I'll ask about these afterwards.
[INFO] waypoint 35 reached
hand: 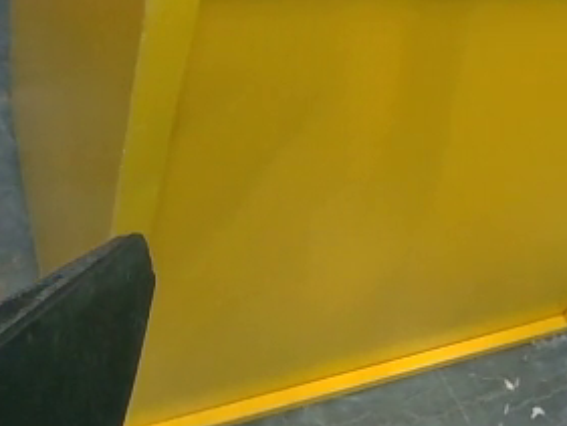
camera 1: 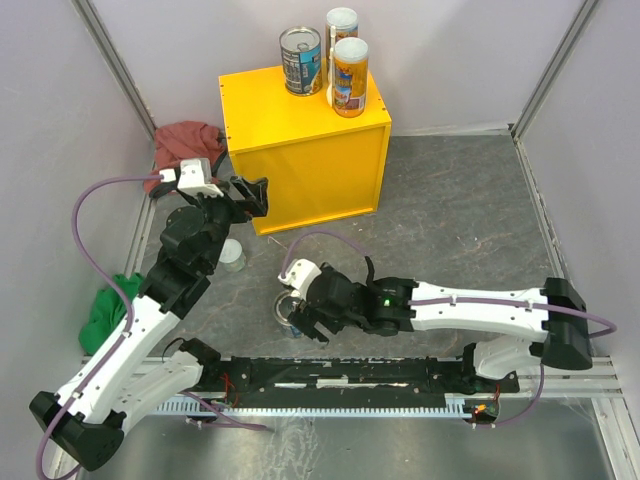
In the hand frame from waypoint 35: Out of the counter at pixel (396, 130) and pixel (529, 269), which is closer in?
counter at pixel (396, 130)
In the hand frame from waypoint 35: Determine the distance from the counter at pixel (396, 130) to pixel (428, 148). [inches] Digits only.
1.0
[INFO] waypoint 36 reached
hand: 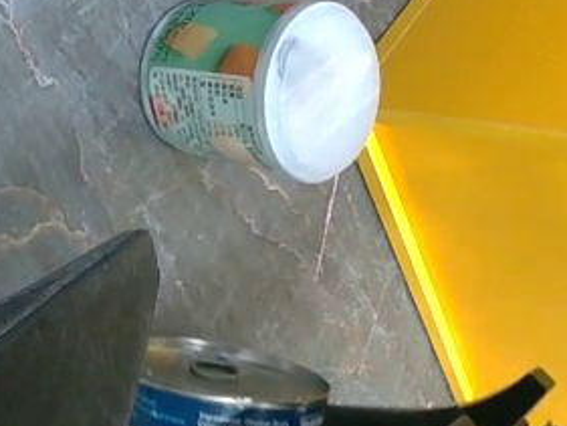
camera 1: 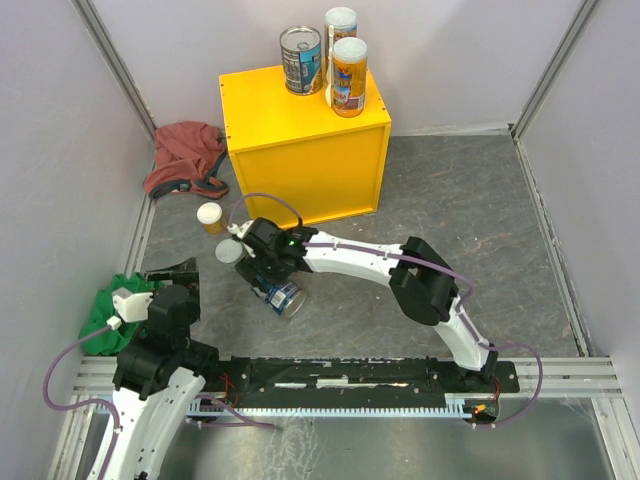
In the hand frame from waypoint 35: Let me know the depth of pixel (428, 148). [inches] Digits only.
11.3
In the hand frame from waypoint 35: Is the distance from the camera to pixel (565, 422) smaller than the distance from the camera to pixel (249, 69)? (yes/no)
no
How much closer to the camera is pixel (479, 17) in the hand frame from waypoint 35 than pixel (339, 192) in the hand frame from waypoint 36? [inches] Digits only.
8.4
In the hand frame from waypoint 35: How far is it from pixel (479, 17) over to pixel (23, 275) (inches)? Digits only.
14.0
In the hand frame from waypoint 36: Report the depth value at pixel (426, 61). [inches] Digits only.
16.1
